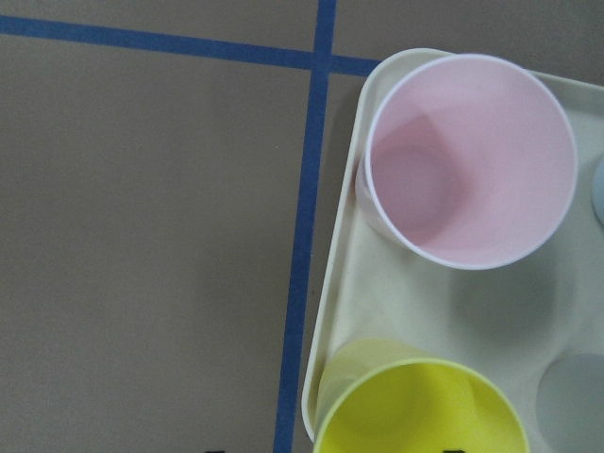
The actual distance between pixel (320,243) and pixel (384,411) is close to 9.5 cm.
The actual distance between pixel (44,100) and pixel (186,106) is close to 7.4 cm.
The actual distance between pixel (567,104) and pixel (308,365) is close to 20.0 cm.
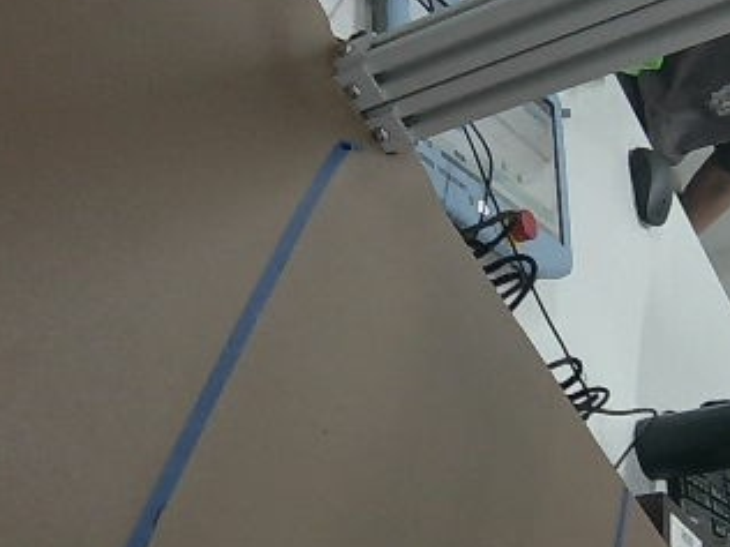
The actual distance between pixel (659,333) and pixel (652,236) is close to 14.1 cm.
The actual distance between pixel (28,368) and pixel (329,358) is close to 19.0 cm.
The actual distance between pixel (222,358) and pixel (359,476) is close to 11.2 cm.
